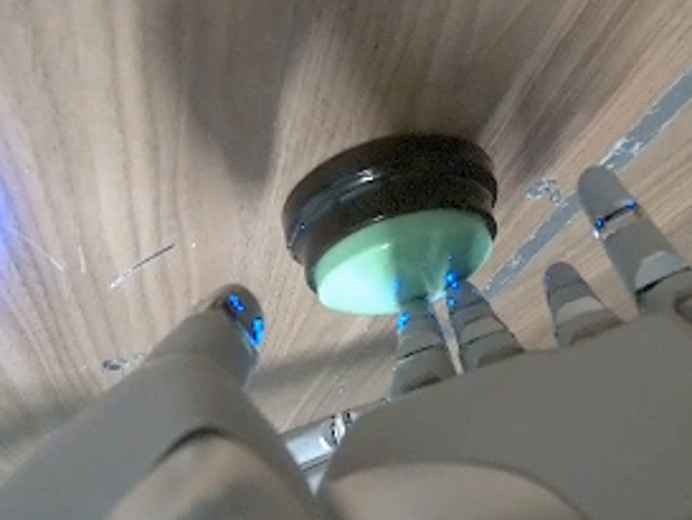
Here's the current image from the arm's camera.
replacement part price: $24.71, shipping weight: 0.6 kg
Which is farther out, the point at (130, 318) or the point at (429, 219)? The point at (130, 318).
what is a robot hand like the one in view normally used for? gripping and handling things
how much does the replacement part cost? $24.71
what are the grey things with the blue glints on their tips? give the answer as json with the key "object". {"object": "robot fingers"}
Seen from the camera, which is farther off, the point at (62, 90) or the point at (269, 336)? The point at (269, 336).
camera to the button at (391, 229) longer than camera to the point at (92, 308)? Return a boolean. False
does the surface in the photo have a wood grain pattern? yes, it has a wood grain pattern.
